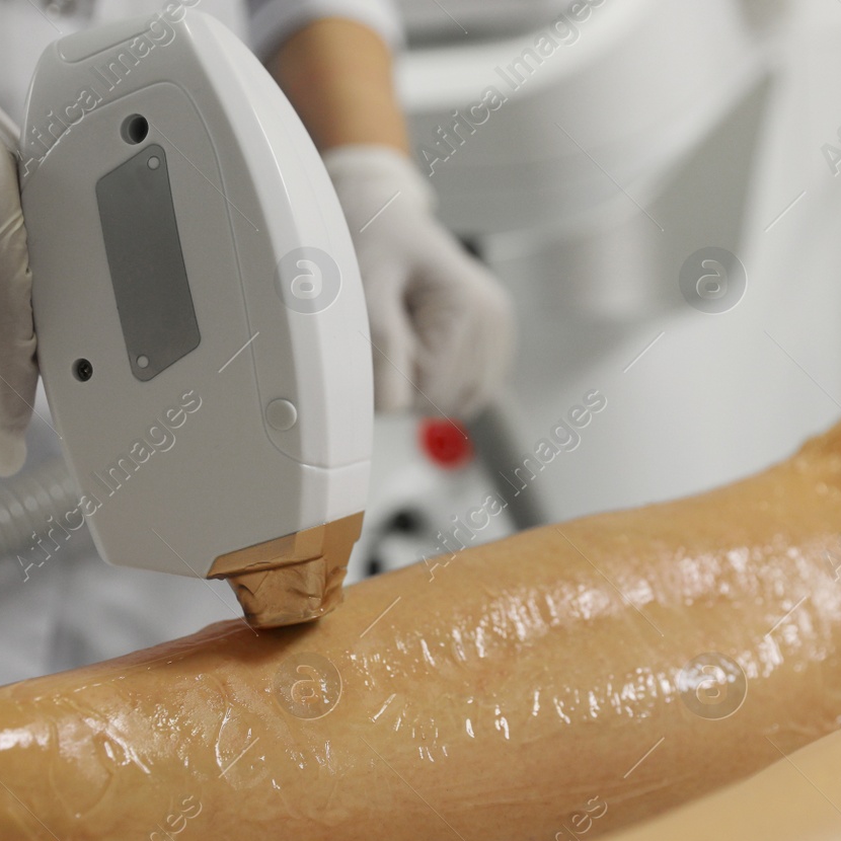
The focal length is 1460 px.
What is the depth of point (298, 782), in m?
0.46
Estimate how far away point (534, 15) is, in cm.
76.1
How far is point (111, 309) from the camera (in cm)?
44.1
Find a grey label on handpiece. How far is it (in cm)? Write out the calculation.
Pixel: (146, 262)
Endpoints: (135, 153), (161, 372)
Span in the image = √((161 - 135)² + (372 - 153)²) = 221 px
True span ≈ 6.5 cm
Distance = focal length · true span / span in the image = 1460 · 6.5 / 221 = 42.9 cm
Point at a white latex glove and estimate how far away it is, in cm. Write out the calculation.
Pixel: (418, 289)
Endpoints: (361, 146), (470, 412)
Span in the image = √((470 - 361)² + (412 - 146)²) = 287 px
True span ≈ 13.6 cm
Distance = focal length · true span / span in the image = 1460 · 13.6 / 287 = 69.2 cm
